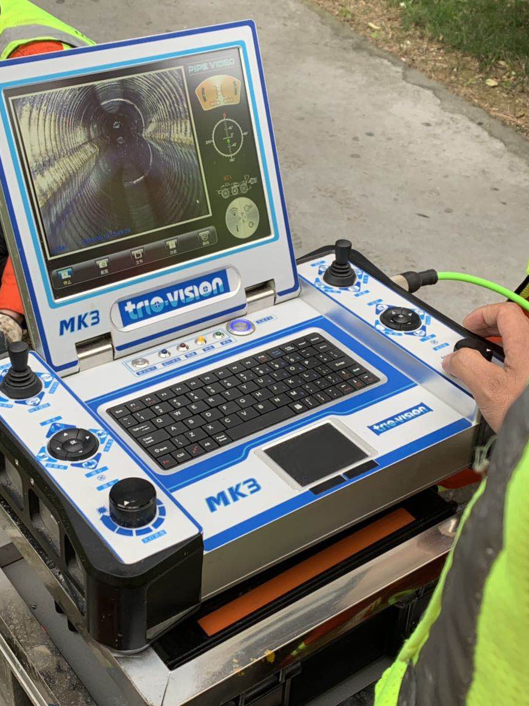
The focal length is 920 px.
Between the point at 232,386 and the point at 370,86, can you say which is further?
the point at 370,86

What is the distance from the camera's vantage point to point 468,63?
431 cm

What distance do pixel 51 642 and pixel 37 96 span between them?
1.93 feet

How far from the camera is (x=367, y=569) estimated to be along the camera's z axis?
2.99 ft

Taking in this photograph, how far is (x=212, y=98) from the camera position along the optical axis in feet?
3.37

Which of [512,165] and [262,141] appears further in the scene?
[512,165]

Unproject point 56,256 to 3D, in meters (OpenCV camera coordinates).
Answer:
(-0.22, -0.10, 0.95)

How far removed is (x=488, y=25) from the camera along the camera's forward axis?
4540 mm

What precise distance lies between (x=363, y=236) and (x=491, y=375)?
2.23 m

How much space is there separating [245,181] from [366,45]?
3.58 metres

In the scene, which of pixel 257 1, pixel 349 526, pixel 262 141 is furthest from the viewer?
pixel 257 1

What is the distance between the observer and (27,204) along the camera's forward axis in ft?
3.04

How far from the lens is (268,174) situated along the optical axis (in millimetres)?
1093

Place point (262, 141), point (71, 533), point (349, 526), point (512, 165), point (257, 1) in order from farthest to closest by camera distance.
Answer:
point (257, 1), point (512, 165), point (262, 141), point (349, 526), point (71, 533)

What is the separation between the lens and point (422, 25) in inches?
179

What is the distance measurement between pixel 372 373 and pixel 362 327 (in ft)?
0.25

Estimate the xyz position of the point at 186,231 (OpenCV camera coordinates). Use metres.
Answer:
(-0.09, -0.14, 1.04)

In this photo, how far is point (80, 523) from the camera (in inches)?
30.3

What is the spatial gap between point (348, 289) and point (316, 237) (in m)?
1.99

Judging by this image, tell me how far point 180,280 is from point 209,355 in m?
0.09

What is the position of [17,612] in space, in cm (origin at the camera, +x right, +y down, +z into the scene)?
(-28, 30, 105)

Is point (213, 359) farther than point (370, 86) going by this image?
No

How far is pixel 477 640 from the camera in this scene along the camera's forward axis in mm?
439
